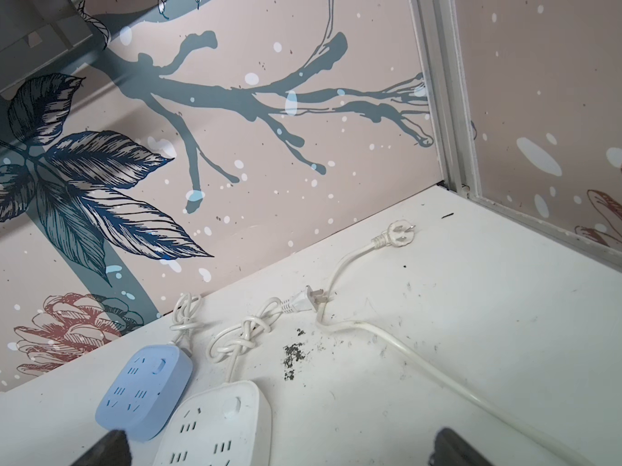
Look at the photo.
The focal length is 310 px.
Does the white socket block at 209,454 come before or after the image centre in a right-to-left scan?
=> after
Suppose I mirror this picture across its horizontal axis. Would the blue socket block at 143,392 then appear on the left or right?
=> left
If this photo were printed on thin paper and viewed from the printed side, on which side would the white socket block at 209,454 be: right or left?
=> left
